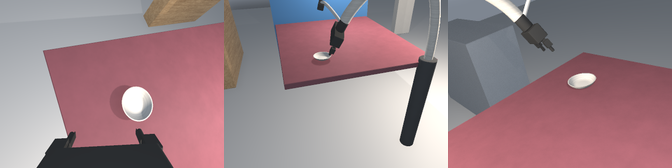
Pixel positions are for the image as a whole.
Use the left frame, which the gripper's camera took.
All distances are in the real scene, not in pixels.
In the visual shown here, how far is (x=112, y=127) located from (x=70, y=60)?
8.52 inches

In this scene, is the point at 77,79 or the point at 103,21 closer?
the point at 77,79

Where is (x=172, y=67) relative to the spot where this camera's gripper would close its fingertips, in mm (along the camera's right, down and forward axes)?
(234, -141, 232)

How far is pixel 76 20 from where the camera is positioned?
1039 mm

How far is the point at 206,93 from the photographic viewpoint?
1.373ft

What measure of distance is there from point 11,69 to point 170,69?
1016 millimetres

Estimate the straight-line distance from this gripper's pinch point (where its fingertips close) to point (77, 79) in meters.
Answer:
0.174

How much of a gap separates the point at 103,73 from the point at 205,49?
493 mm

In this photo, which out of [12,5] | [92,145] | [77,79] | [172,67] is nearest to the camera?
[92,145]

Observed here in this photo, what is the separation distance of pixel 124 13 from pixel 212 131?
4.319 ft

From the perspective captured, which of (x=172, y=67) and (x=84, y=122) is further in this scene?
(x=172, y=67)

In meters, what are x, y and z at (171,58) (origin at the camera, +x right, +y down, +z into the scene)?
(0.229, -0.098, 0.416)

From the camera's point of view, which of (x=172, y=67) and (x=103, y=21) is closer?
(x=172, y=67)

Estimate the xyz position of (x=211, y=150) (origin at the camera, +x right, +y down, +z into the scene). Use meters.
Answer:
(0.329, 0.218, 0.359)

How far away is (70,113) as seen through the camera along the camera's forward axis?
0.269 metres

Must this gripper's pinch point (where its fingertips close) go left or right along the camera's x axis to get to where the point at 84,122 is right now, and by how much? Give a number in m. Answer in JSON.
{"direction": "left", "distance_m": 0.060}

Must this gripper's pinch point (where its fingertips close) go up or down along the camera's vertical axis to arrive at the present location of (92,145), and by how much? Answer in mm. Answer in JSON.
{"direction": "down", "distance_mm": 72}

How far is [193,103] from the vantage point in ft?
1.271

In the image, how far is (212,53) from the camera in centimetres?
49.5

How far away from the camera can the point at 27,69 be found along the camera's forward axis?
81.4 cm

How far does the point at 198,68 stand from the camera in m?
0.445

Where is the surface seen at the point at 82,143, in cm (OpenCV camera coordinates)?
(-7.1, 14.3, 26.0)

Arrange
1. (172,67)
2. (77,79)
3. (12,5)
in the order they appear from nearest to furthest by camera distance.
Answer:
(77,79)
(172,67)
(12,5)

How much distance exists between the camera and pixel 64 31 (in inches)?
38.45

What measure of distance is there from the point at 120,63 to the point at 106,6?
115.7cm

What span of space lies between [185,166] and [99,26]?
1179 millimetres

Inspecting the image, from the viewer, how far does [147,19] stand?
4.168 ft
